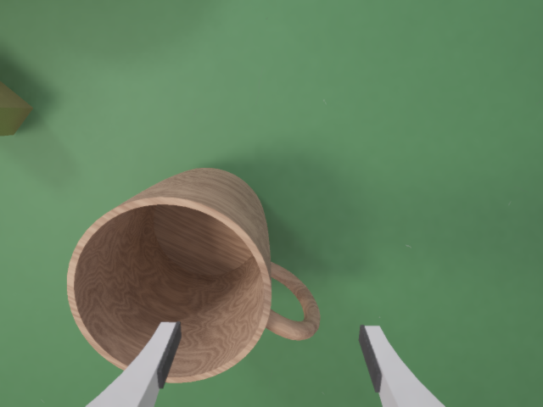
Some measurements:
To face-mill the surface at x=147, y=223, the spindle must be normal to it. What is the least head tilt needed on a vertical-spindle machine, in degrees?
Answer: 86°
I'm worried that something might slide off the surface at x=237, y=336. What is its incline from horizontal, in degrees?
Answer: 90°
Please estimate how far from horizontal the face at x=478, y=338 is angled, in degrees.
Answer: 0°
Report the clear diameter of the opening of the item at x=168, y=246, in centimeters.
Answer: 9.0 cm
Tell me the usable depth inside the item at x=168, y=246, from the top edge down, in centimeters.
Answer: 11.1 cm
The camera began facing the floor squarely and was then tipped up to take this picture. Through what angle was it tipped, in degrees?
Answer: 14°
